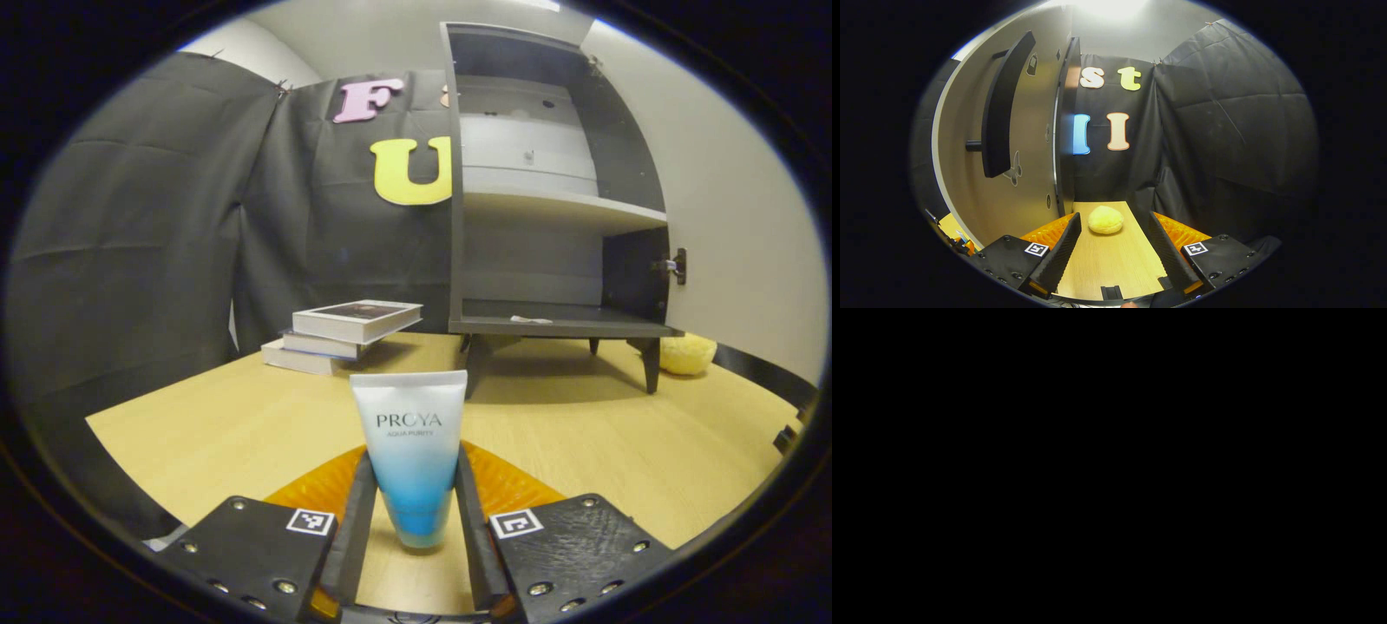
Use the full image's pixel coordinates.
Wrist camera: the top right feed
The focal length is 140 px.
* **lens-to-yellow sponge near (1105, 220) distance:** 54.4 centimeters
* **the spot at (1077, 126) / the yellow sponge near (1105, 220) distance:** 62.3 centimeters
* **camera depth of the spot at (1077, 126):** 80.5 centimeters
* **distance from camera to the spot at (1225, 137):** 39.8 centimeters
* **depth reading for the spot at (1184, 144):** 68.4 centimeters
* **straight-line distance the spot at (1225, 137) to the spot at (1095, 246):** 72.8 centimeters
